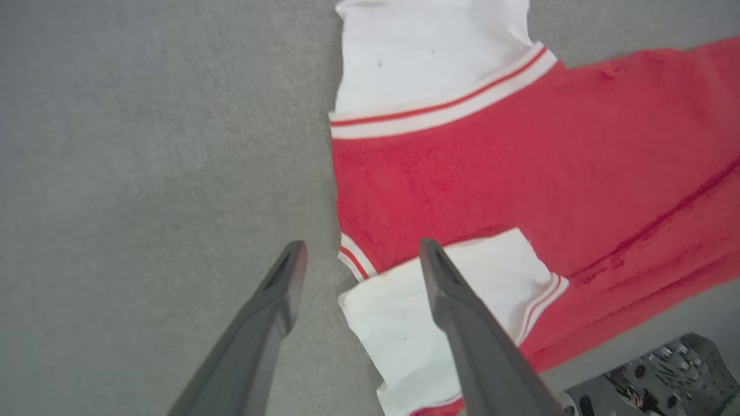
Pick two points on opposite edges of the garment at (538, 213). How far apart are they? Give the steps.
Real size ~ 23.6 cm
Endpoints: (534, 45), (542, 370)
Apparent size = sqrt((542 - 534)**2 + (370 - 45)**2) = 325 px
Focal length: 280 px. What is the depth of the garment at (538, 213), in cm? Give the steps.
Depth = focal length * real size / apparent size = 280 * 23.6 / 325 = 20.3 cm
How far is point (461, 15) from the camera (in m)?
0.193
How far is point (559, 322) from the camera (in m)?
0.199
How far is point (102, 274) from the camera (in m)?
0.177
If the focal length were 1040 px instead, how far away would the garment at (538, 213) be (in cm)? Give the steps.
Depth = focal length * real size / apparent size = 1040 * 23.6 / 325 = 75.5 cm
